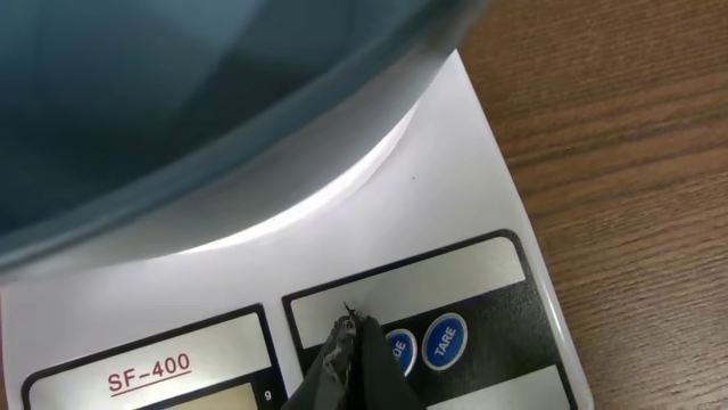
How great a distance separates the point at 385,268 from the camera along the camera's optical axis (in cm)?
10.6

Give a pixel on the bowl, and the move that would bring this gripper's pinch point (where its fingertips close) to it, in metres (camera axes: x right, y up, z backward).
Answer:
(171,103), offset (-0.060, 0.066, -0.019)

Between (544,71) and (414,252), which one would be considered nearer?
(414,252)

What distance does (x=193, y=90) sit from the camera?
0.116 metres

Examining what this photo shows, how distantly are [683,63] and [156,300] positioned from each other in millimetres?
205

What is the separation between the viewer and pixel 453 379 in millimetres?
101

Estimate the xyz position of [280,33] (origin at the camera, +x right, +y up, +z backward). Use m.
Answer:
(-0.027, 0.056, -0.119)

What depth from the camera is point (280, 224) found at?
0.355 feet

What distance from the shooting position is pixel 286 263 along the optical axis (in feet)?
0.349

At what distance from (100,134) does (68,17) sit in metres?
0.043

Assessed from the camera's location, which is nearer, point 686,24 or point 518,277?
point 518,277

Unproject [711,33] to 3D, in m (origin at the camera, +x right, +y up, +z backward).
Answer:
(0.138, 0.068, -0.146)

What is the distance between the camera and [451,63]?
12.1cm

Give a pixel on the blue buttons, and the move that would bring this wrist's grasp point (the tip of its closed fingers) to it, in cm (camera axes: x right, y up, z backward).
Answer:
(445, 341), offset (2.3, -0.4, -0.7)

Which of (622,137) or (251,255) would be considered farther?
(622,137)

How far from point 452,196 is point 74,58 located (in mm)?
126

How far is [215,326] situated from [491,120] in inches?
4.64

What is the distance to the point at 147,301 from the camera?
0.106 metres

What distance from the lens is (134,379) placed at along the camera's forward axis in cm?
10.2
